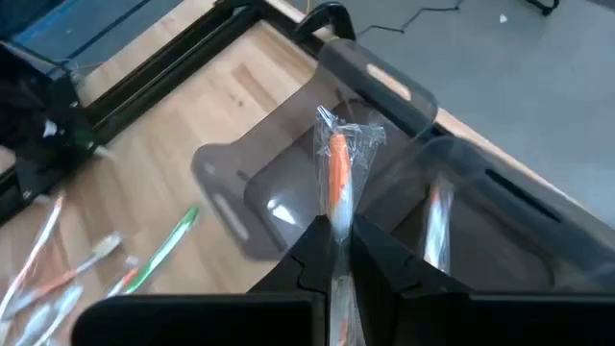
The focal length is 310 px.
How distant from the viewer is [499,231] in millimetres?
260

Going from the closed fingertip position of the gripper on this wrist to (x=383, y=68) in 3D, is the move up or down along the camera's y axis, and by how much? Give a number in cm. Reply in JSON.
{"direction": "up", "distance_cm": 11.6}

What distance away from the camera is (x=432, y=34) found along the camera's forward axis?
60.12 inches

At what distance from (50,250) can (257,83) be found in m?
0.351

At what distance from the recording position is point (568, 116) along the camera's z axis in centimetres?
117.3

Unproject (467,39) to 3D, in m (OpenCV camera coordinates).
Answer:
(0.742, -0.634, 1.454)

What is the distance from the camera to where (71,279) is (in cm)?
37.3

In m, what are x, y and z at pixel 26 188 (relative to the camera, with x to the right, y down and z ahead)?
(-0.400, 0.021, 0.432)

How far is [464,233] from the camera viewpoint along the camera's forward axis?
26.8 cm

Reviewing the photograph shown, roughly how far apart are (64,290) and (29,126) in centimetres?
21.6

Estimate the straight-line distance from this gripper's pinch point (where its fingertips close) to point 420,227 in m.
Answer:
0.194

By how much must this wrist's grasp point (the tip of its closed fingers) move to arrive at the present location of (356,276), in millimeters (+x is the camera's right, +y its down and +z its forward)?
(2, 10, -24)

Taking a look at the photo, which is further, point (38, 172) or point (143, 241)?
point (38, 172)

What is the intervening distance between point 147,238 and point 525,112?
1.397 meters

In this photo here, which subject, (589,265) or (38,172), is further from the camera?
(38,172)

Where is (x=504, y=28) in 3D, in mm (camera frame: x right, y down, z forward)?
(897, -676, 1424)

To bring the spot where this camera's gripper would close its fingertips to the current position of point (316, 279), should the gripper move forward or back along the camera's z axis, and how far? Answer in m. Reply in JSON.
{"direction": "back", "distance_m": 0.047}

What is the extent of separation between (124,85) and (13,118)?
0.470 feet

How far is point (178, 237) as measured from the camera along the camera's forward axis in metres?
0.355

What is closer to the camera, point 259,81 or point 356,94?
point 356,94

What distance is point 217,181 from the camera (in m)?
0.300

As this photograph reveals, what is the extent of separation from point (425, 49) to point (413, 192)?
143.5cm

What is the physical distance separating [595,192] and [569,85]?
459mm

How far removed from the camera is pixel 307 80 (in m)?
0.399

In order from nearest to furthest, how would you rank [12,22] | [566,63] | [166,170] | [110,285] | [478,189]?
[478,189] → [110,285] → [166,170] → [566,63] → [12,22]

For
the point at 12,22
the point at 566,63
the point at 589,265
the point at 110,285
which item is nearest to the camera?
the point at 589,265

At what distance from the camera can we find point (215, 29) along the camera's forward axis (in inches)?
18.88
